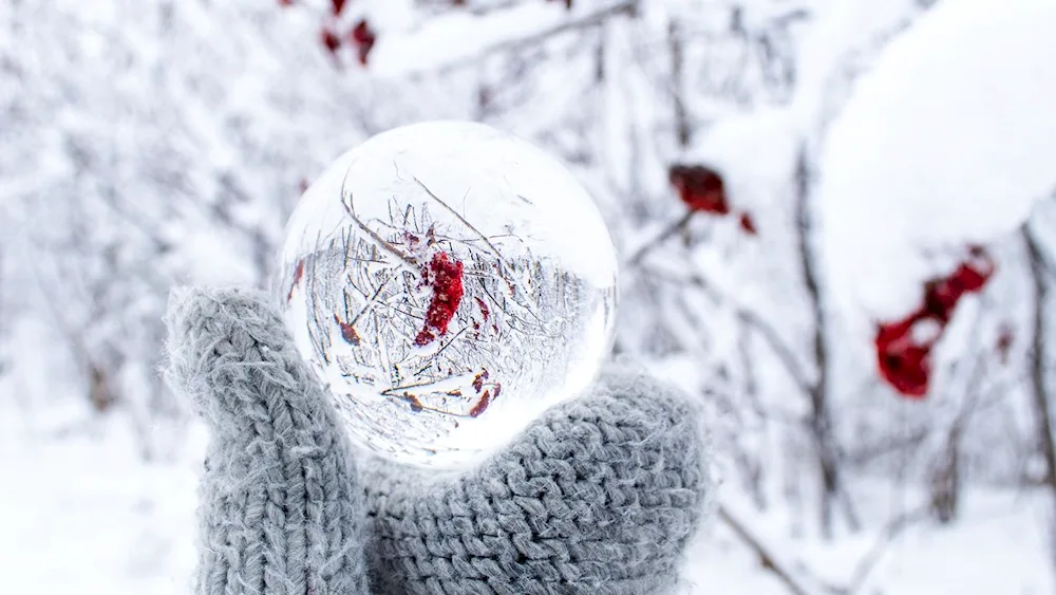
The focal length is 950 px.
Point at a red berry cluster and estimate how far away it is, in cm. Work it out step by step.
Pixel: (927, 317)
Opposite edges: (887, 382), (982, 248)
Span in pixels = √((982 − 887)² + (382 − 248)²) = 164 px
Physical span ≈ 12.0 cm
Distance = focal length × physical span / span in pixels = 950 × 12.0 / 164 = 69.5 cm
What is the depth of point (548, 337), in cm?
60.8
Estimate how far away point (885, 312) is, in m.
0.68
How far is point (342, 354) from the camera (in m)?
0.60
